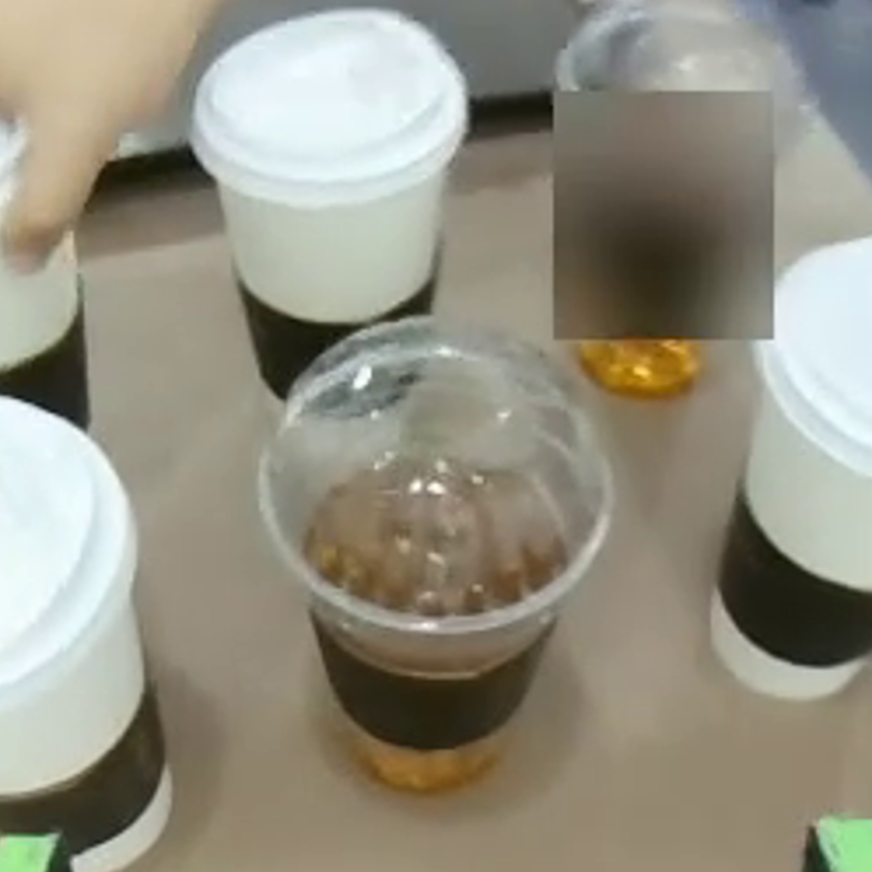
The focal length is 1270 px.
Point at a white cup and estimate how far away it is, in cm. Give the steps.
Location: (334, 117)
Edges: (227, 224), (455, 154)
Apparent size = √((455 − 227)² + (224 − 154)²) = 239 px
True size ≈ 7.8 cm
Distance = focal length × true size / apparent size = 1270 × 7.8 / 239 = 41.4 cm
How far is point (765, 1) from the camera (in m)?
2.28
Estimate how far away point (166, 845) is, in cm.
41.3
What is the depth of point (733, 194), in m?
0.44
